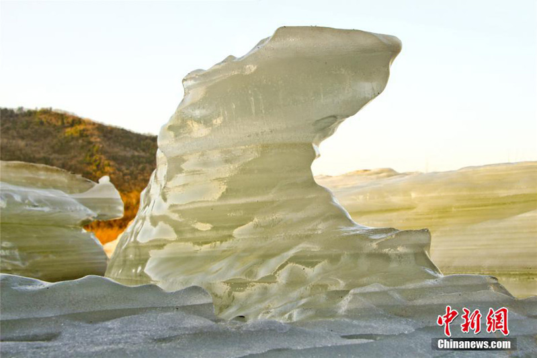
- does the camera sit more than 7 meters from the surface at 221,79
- No
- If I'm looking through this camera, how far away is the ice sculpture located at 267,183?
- 4.24 meters
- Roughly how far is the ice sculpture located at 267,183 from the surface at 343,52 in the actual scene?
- 0.72 meters
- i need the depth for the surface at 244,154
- 4.30 meters
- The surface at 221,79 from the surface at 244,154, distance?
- 0.38 meters
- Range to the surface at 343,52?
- 4.25 meters
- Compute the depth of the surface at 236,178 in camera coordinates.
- 4.29 meters
